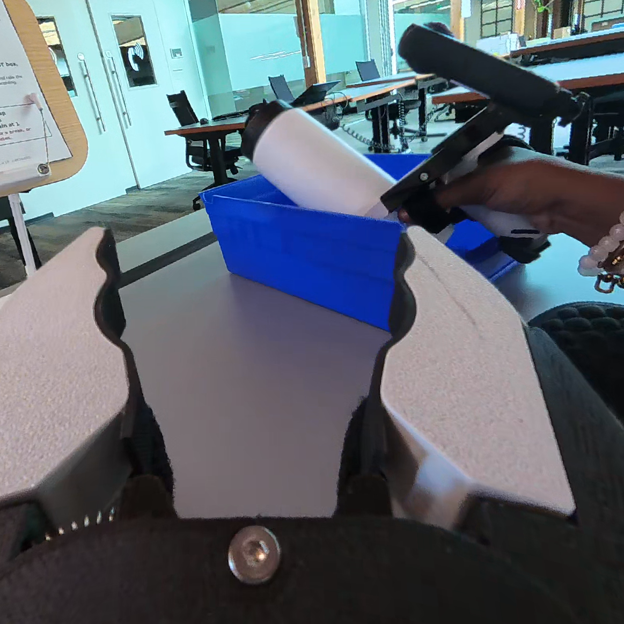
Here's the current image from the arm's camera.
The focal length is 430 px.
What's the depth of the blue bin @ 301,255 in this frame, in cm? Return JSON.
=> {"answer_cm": 39.4}
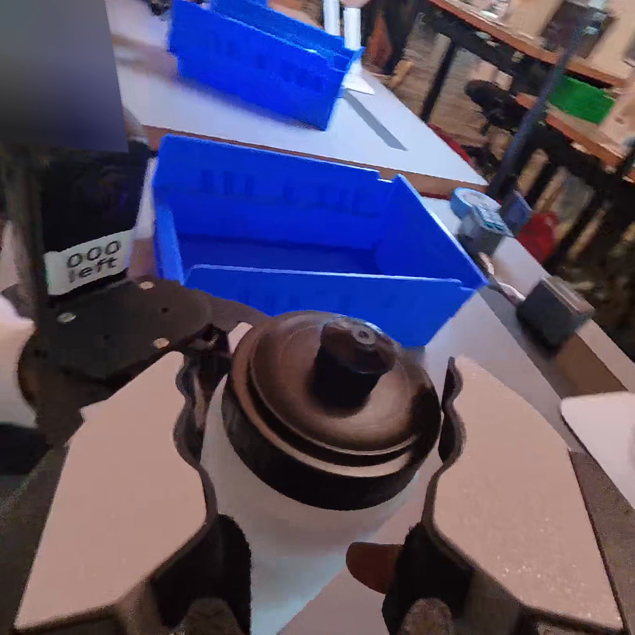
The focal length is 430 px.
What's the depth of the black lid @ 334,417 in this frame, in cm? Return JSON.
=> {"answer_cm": 11.0}
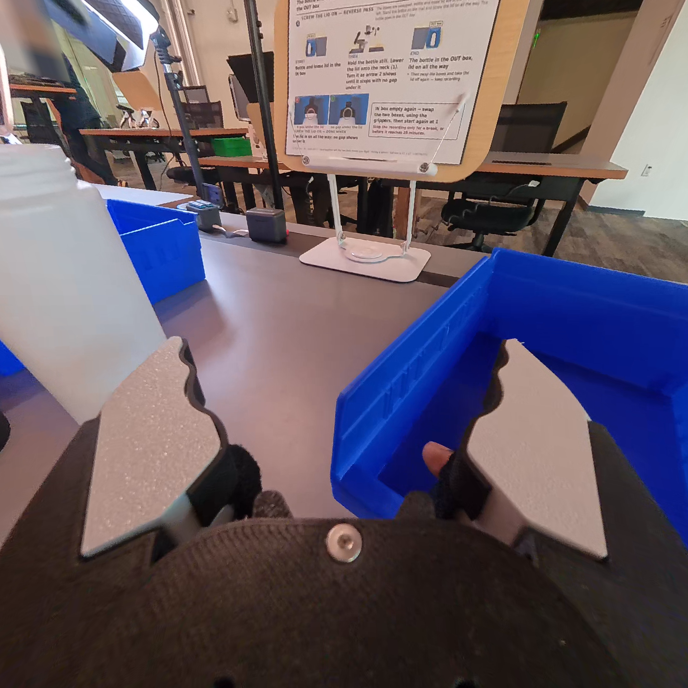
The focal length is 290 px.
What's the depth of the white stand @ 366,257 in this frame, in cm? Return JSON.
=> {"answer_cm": 53.8}
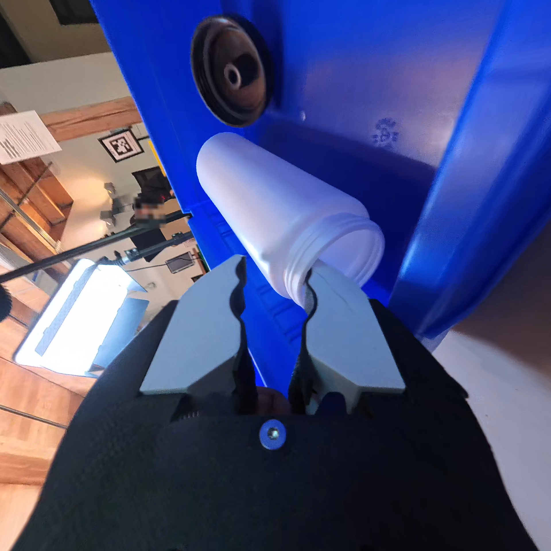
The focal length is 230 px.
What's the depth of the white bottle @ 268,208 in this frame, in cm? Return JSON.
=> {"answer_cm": 12.9}
